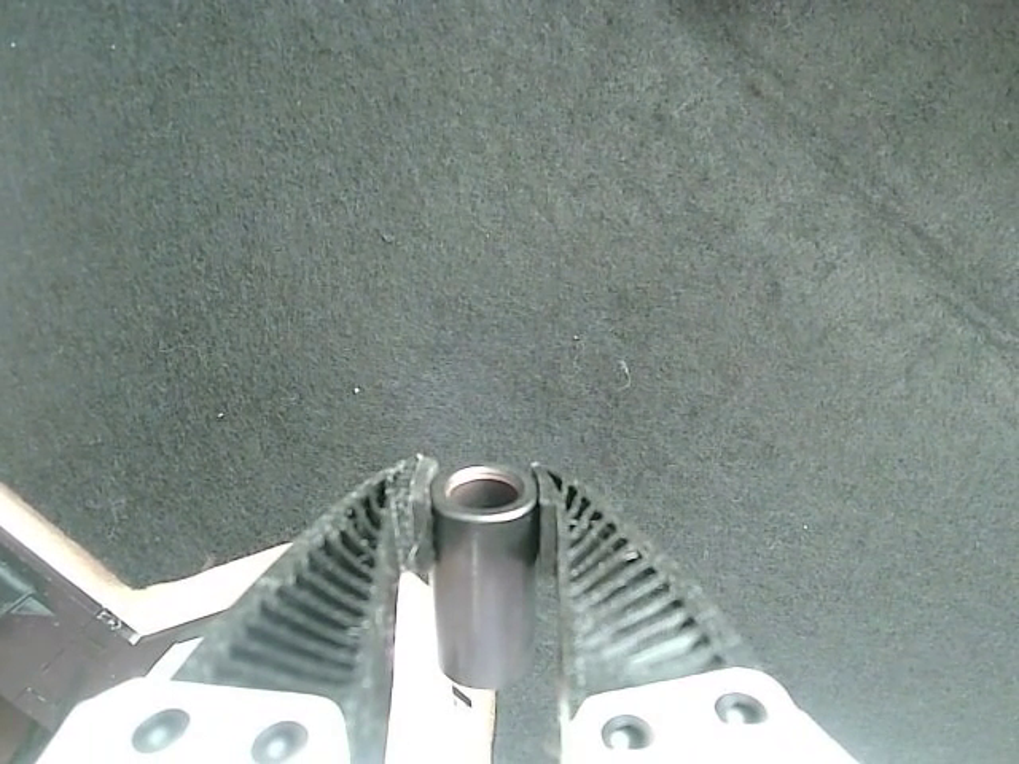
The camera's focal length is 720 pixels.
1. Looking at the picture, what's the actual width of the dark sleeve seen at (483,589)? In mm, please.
About 18 millimetres.
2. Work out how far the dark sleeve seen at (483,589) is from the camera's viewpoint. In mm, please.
The depth is 123 millimetres.
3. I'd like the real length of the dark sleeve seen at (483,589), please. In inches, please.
I'd put the dark sleeve seen at (483,589) at 1.6 inches.
